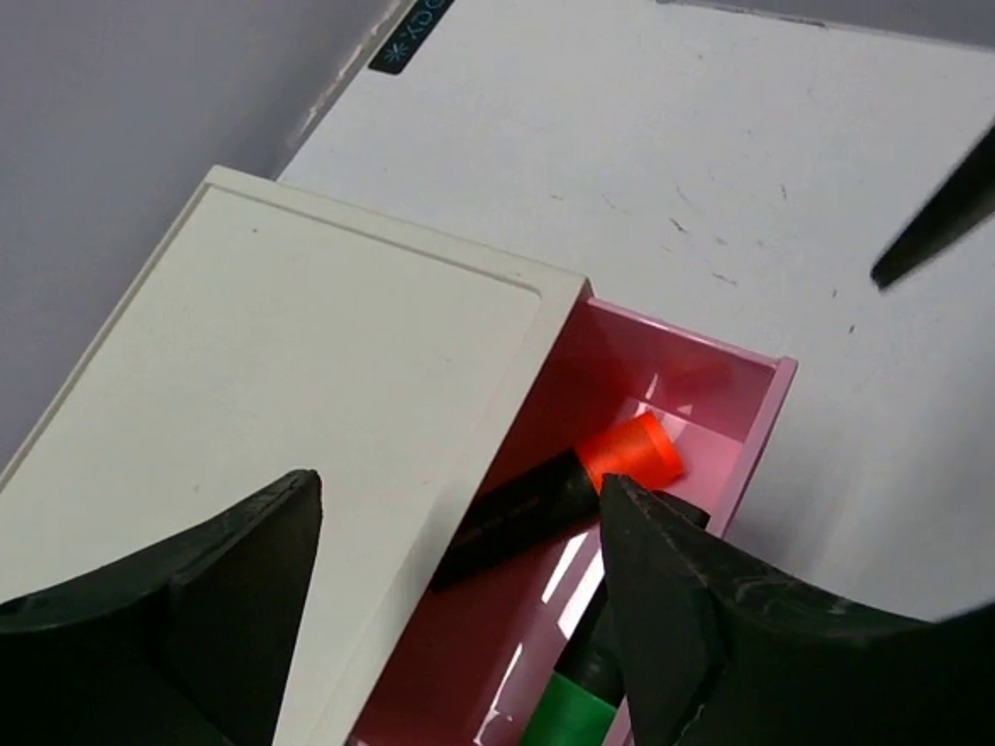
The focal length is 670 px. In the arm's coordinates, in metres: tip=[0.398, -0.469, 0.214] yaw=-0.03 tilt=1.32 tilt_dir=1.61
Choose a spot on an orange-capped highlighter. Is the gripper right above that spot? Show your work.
Orange-capped highlighter: pixel (544, 504)
Where the gripper would land: (545, 578)
Offset right in the picture ≈ 0.003 m
Offset up in the picture ≈ 0.024 m
Picture right, in the arm's axes = (cos(yaw), sin(yaw)) = (cos(-0.03), sin(-0.03)) = (1.000, -0.030)
Picture up, in the arm's axes = (-sin(yaw), cos(yaw)) = (0.030, 1.000)
Move = offset right × picture right + offset up × picture up = 0.003 × (1.000, -0.030) + 0.024 × (0.030, 1.000) = (0.004, 0.024) m
New position = tip + move = (0.398, -0.469) + (0.004, 0.024) = (0.402, -0.445) m
Length of the move = √(0.004² + 0.024²) = 0.024 m
Lined up (within 0.02 m)? 0.024 ≥ 0.02, so no
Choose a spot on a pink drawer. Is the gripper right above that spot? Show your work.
Pink drawer: pixel (450, 707)
Where the gripper would land: (545, 578)
Offset right in the picture ≈ -0.037 m
Offset up in the picture ≈ -0.045 m
Picture right, in the arm's axes = (cos(yaw), sin(yaw)) = (cos(-0.03), sin(-0.03)) = (1.000, -0.030)
Picture up, in the arm's axes = (-sin(yaw), cos(yaw)) = (0.030, 1.000)
Move = offset right × picture right + offset up × picture up = -0.037 × (1.000, -0.030) + (-0.045) × (0.030, 1.000) = (-0.038, -0.044) m
New position = tip + move = (0.398, -0.469) + (-0.038, -0.044) = (0.360, -0.513) m
Length of the move = √((-0.038)² + (-0.044)²) = 0.058 m
Lined up (within 0.02 m)? 0.058 ≥ 0.02, so no
